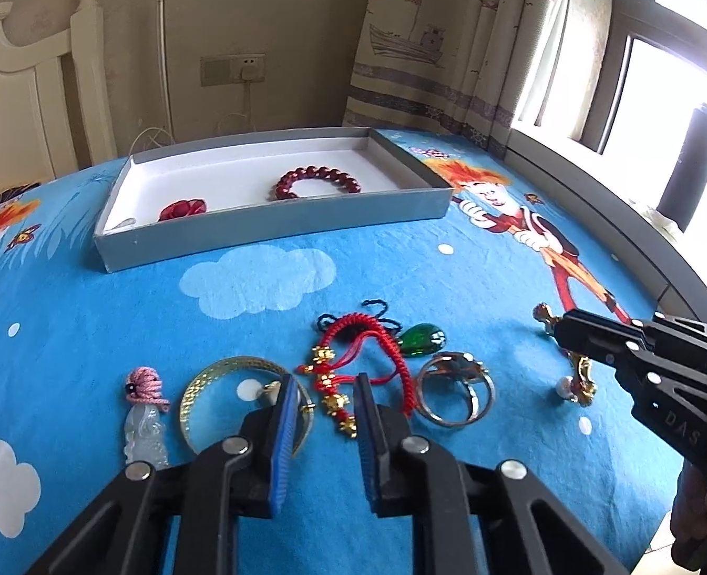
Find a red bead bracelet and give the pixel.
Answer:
[315,183]

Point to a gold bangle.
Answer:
(212, 391)

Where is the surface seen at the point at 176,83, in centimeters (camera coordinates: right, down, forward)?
(-45.7, -55.8, 64.6)

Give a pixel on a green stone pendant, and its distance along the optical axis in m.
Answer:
[424, 341], 0.178 m

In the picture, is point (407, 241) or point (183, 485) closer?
point (183, 485)

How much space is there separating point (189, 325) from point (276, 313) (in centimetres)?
5.2

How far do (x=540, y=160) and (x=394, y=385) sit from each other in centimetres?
45.5

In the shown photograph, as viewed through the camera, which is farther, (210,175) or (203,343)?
(210,175)

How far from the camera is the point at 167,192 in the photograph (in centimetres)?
26.9

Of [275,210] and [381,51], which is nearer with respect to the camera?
[275,210]

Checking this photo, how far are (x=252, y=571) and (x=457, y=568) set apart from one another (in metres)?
0.099

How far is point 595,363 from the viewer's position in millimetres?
192

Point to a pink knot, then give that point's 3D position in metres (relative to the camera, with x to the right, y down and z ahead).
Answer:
[145, 387], at (-0.095, 0.045, 0.121)

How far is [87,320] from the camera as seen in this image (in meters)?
0.154

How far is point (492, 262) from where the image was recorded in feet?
0.839

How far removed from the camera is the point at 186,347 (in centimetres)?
15.7

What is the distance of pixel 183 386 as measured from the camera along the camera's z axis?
0.460 ft

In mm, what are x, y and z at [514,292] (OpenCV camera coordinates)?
(127, 3, 233)

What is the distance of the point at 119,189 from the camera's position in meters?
0.228

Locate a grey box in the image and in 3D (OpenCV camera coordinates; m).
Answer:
(275,222), at (-0.055, -0.047, 0.223)

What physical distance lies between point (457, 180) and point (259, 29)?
0.729 m

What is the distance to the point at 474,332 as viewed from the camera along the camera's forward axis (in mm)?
196
